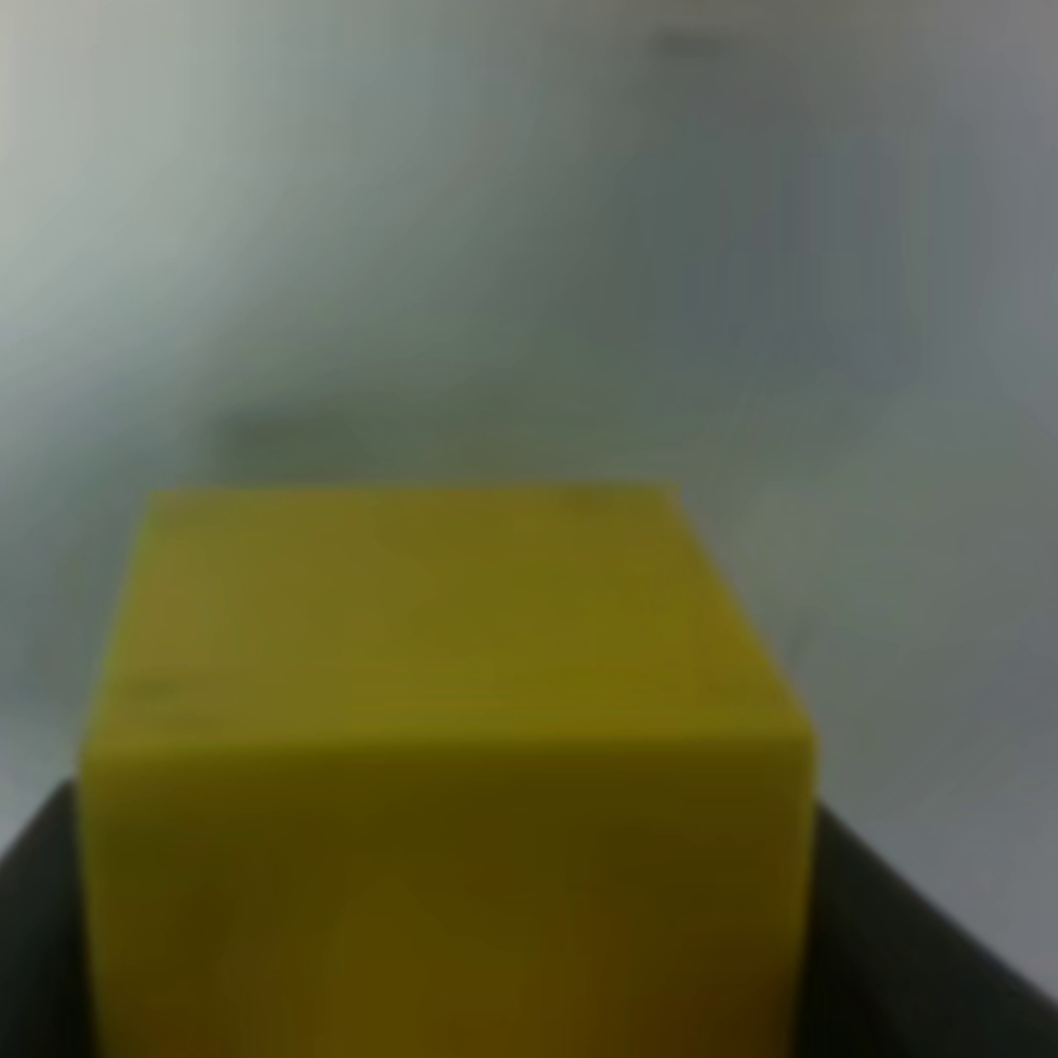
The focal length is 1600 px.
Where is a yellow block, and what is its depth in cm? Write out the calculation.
Pixel: (446, 764)
Edge pixels: (80, 782), (811, 782)
Size in the image = 811 - 80 = 731 px
Actual size ≈ 4.4 cm
Depth = focal length * actual size / size in the image = 1600 * 4.4 / 731 = 9.6 cm
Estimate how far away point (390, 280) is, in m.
0.145
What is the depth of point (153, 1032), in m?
0.096
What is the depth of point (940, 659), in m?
0.165
